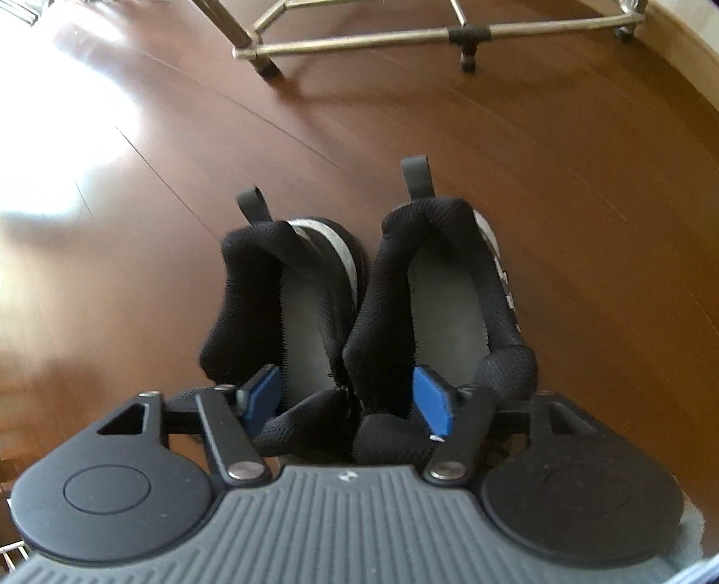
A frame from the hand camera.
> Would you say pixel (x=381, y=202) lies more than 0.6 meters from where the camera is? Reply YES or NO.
NO.
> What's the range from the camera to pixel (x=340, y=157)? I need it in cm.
~33.6 centimeters.
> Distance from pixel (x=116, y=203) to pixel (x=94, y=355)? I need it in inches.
~9.6 inches.
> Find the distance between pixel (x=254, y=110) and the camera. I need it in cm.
~36.6 centimeters.
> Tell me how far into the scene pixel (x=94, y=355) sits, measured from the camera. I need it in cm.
~42.5 centimeters.
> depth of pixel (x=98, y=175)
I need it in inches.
~17.5 inches.
